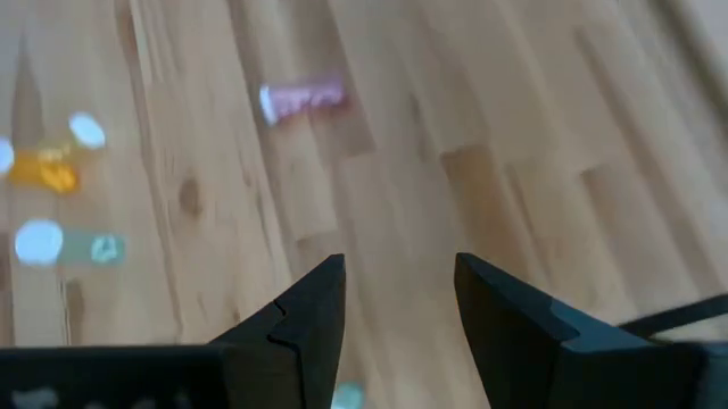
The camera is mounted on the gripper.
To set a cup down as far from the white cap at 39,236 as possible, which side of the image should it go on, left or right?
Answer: right
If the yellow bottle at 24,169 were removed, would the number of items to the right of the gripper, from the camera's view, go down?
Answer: no
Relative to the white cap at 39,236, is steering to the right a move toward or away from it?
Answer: away from
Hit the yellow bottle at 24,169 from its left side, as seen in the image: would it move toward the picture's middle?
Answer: yes
